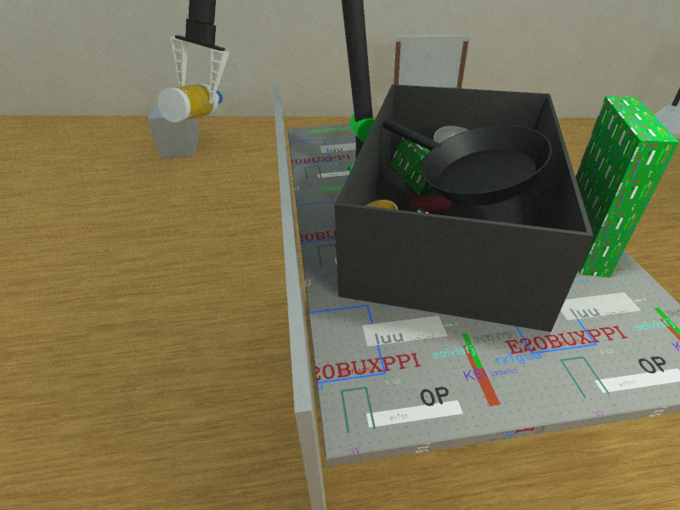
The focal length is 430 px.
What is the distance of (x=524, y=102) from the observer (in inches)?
43.63

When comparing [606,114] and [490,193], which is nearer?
[490,193]

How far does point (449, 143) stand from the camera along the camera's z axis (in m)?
0.931

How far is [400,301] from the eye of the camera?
83.4 cm

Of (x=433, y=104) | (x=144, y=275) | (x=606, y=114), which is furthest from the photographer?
(x=144, y=275)

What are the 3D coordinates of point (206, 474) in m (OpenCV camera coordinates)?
(-0.448, 0.739, 1.456)

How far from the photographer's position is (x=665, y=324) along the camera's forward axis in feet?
2.604

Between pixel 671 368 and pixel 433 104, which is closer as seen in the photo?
pixel 671 368

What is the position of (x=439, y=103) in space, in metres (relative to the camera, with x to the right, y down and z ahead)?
(0.266, -0.408, 1.163)

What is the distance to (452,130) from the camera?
114.8 centimetres

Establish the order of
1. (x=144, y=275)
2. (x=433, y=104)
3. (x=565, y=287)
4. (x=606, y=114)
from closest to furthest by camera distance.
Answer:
(x=565, y=287) → (x=606, y=114) → (x=433, y=104) → (x=144, y=275)

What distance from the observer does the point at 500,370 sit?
728 millimetres

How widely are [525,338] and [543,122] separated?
592mm

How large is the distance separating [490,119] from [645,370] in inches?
28.08

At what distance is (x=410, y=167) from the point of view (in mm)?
992

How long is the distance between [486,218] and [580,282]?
26.3 cm

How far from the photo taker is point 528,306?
2.500ft

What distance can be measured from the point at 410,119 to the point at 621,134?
1.832 feet

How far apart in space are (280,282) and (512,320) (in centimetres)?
150.4

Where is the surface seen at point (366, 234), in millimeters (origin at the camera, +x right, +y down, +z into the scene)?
(46, -36, 751)

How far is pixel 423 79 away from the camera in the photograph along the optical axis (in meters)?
2.608

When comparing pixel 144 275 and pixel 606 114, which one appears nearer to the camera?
pixel 606 114

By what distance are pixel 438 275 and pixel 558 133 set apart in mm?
433
